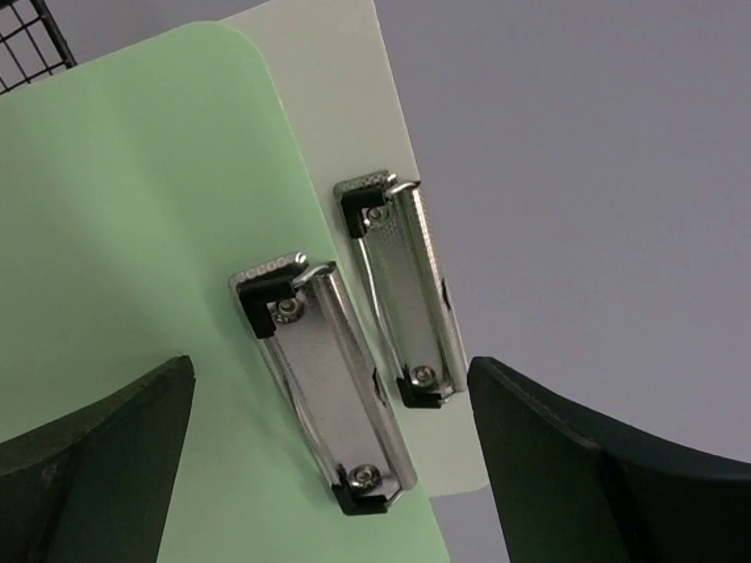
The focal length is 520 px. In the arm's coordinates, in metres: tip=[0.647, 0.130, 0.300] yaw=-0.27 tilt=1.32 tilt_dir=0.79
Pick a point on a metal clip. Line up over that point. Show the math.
Metal clip: at (324, 383)
Where the gripper would land: (329, 369)
Offset right in the image ≈ 0.000 m
Offset up in the image ≈ -0.004 m
Image right, in the arm's axes = (cos(yaw), sin(yaw)) = (cos(-0.27), sin(-0.27)) = (0.964, -0.267)
Image up, in the arm's axes = (-sin(yaw), cos(yaw)) = (0.267, 0.964)
Move = offset right * image right + offset up * image up = 0.000 * (0.964, -0.267) + (-0.004) * (0.267, 0.964) = (-0.001, -0.004) m
Goal = tip + move = (0.647, 0.130) + (-0.001, -0.004) = (0.646, 0.126) m
Length of the move = sqrt((-0.001)^2 + (-0.004)^2) = 0.004 m
Lined up before moving (within 0.02 m)? 0.004 < 0.02, so yes
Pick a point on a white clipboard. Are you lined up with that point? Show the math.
White clipboard: at (343, 100)
Where the gripper would land: (329, 369)
Offset right in the image ≈ 0.001 m
Offset up in the image ≈ 0.082 m
Image right, in the arm's axes = (cos(yaw), sin(yaw)) = (cos(-0.27), sin(-0.27)) = (0.964, -0.267)
Image up, in the arm's axes = (-sin(yaw), cos(yaw)) = (0.267, 0.964)
Move = offset right * image right + offset up * image up = 0.001 * (0.964, -0.267) + 0.082 * (0.267, 0.964) = (0.023, 0.079) m
Goal = tip + move = (0.647, 0.130) + (0.023, 0.079) = (0.670, 0.209) m
Length of the move = sqrt(0.023^2 + 0.079^2) = 0.082 m
Lined up (within 0.02 m)? 0.082 >= 0.02, so no
